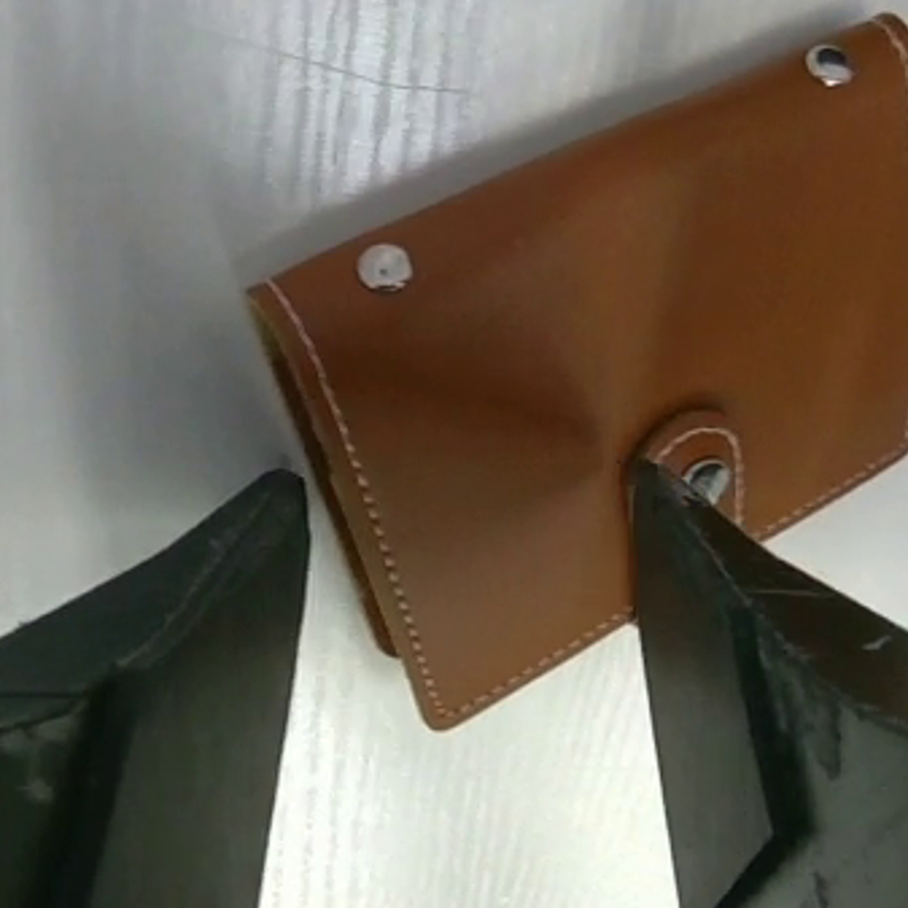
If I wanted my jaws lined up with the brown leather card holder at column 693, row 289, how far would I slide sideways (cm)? Right: 3.3 centimeters
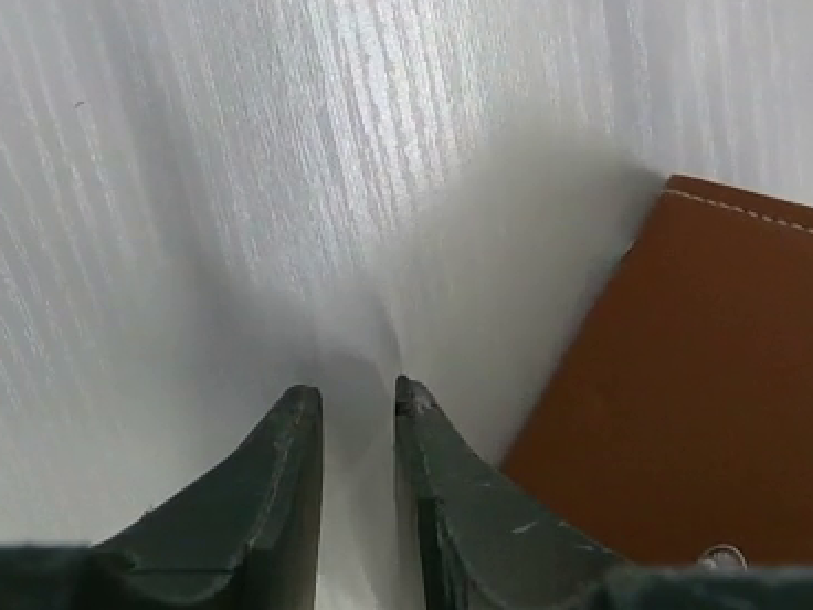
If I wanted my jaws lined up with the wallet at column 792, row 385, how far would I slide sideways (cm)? Right: 6.1 centimeters
